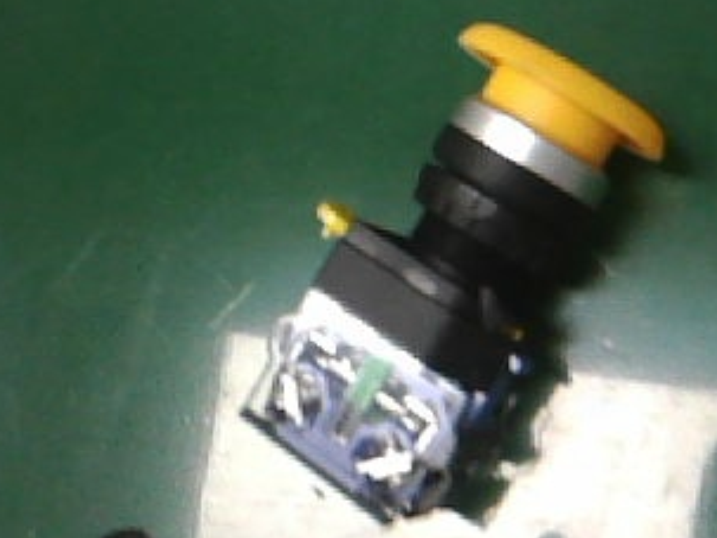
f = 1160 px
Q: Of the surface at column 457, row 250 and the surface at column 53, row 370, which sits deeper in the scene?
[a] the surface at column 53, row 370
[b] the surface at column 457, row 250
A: a
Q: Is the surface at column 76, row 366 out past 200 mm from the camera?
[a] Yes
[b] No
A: a
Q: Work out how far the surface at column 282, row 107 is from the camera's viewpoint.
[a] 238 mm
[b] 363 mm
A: a
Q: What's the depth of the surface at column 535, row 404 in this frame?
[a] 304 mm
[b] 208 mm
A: b
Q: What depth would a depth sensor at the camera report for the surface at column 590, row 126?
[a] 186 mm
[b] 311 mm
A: a
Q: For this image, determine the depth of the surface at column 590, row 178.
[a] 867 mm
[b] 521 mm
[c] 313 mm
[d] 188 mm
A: d
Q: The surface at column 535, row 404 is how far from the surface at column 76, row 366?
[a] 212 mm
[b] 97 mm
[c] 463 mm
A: b
